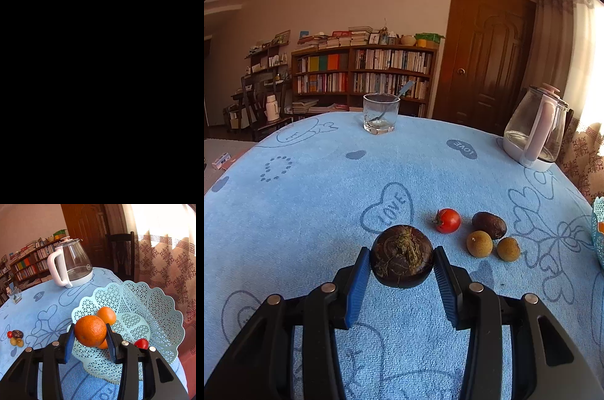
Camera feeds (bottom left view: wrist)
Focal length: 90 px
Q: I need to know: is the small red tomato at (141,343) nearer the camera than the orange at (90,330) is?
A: no
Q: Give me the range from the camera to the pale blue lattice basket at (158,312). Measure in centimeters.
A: About 17.4cm.
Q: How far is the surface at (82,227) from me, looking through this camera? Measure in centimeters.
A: Looks like 136.1cm.
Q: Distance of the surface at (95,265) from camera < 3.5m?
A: yes
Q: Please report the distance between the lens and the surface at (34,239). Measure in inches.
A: Looks like 49.8in.
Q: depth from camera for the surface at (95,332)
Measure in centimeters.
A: Roughly 9.4cm.
